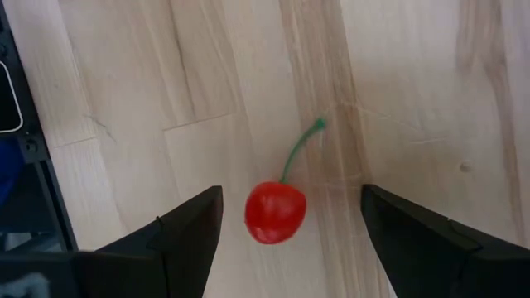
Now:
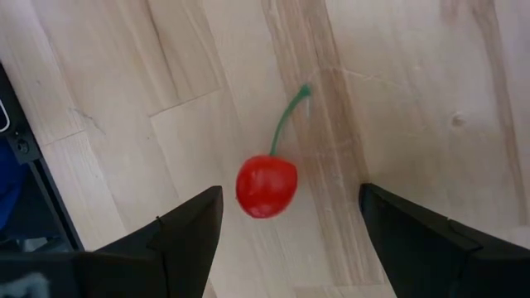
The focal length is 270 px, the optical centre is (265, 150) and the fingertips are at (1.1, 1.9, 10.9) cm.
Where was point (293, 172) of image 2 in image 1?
[302, 202]
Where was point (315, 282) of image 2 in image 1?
out of view
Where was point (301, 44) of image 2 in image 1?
[320, 79]
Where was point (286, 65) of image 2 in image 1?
[303, 97]
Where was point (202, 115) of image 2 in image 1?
[216, 135]
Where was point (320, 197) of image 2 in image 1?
[326, 226]
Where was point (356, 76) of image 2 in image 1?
[371, 115]
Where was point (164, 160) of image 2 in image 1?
[173, 173]
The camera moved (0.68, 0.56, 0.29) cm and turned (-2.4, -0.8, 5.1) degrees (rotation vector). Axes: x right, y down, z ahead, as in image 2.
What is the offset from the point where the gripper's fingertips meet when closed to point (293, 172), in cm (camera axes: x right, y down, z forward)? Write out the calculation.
Same point in image 1: (302, 202)
Lens distortion: small
Corrected for the turn = (302, 202) rotated by (2.4, 0.8, -5.1) degrees = (310, 187)
Disparity in x = 310 - 293 = 17 px
Pixels from centre = 310 - 265 = 45 px
Depth = (focal length · move right - pixels from centre · move ahead) / disparity = (270 · 0.68 - 45 · 0.29) / 17 = (183.6 - 13.05) / 17 = 170.55 / 17 = 10.0 cm
Right of the camera = (x - centre x) · depth / focal length = (293 - 265) · 10.0 / 270 = 1.0 cm
Down from the camera = (y - centre y) · depth / focal length = (172 - 150) · 10.0 / 270 = 0.8 cm
Offset = (right, down, depth) - fingertips = (1.0, 0.8, 10.0) - (1.1, 1.9, 10.9) = (-0.1, -1.1, -0.9) cm
Would the fingertips close on that exact spot? maybe
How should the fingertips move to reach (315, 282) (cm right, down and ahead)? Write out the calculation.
Same point in image 1: out of view, so can't triangulate
Estimated depth ≈ 12.3 cm
Right of the camera = (x - centre x) · depth / focal length = (315 - 265) · 12.3 / 270 = 2.3 cm
Down from the camera = (y - centre y) · depth / focal length = (282 - 150) · 12.3 / 270 = 6.0 cm
Offset = (right, down, depth) - fingertips = (2.3, 6.0, 12.3) - (1.1, 1.9, 10.9) = (1.2, 4.1, 1.4) cm
Would the fingertips close on that exact spot? no
